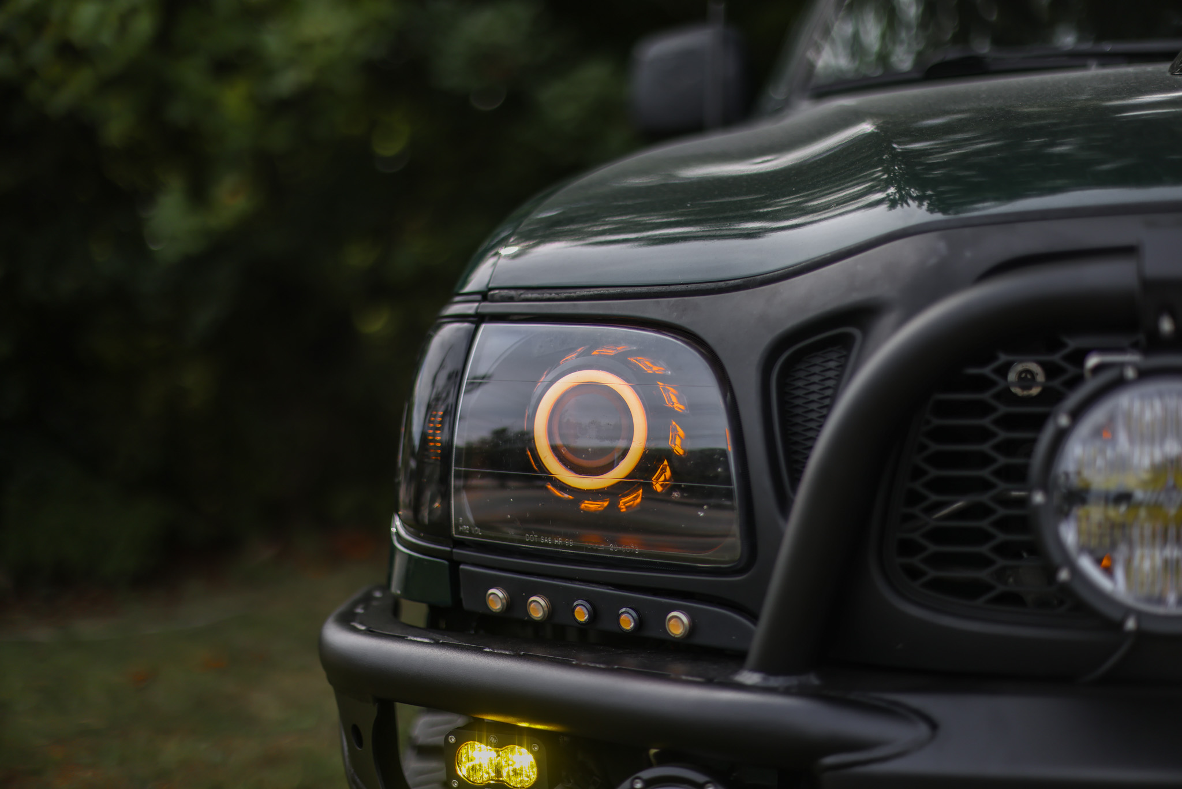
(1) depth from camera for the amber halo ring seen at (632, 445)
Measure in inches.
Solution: 44.2 in from the camera.
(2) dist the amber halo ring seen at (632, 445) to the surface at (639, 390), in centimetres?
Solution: Straight line: 4.8 cm.
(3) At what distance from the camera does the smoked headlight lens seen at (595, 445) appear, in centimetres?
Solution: Looks like 113.2 cm.
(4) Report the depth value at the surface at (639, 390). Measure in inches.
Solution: Approximately 44.4 in.
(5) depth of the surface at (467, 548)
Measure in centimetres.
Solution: 119.5 cm, roughly.
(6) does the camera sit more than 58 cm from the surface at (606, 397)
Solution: Yes.
